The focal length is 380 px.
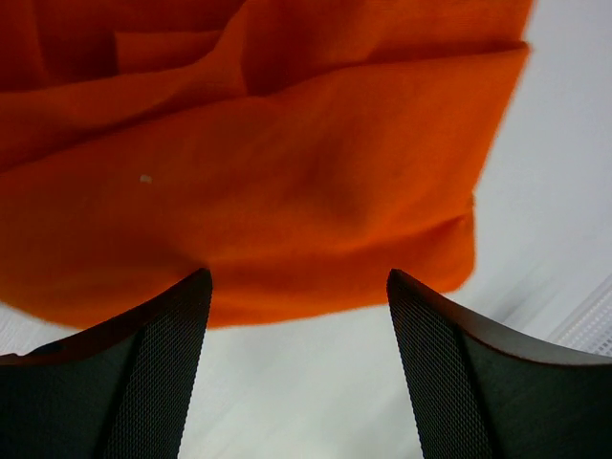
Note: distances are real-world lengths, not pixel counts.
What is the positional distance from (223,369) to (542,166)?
1.438 ft

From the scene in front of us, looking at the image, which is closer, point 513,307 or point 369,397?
point 369,397

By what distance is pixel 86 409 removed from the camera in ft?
0.21

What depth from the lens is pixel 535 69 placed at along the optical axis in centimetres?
36.5

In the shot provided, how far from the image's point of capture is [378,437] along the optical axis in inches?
25.57

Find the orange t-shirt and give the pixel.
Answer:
(287, 191)

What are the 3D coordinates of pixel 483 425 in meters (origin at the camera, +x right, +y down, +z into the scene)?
(0.035, 0.039, 0.074)

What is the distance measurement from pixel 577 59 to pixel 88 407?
49.5cm

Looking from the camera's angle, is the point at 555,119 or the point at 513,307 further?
the point at 513,307

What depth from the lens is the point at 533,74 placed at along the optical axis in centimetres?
36.8

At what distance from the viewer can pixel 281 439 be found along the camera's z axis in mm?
520

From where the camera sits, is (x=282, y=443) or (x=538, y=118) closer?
(x=538, y=118)

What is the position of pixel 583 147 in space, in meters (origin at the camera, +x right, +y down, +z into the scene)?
(0.346, -0.105, 0.464)

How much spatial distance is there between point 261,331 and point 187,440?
174mm

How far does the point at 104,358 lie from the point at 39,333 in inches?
11.12

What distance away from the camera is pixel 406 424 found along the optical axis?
2.200 feet

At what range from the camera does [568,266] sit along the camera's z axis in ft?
2.02

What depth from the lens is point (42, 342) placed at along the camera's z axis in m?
0.29
